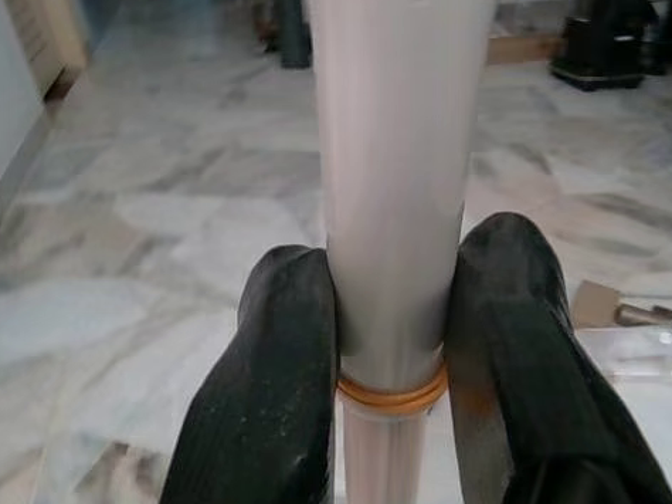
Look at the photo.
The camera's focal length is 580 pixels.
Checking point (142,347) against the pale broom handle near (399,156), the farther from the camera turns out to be point (142,347).
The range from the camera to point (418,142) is 7.0 cm.
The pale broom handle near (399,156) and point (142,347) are 119.3 cm apart.
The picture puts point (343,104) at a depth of 7.0 cm.
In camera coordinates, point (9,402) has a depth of 108.1 cm.
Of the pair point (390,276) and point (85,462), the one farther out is point (85,462).
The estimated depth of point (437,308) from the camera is 9.1 cm.
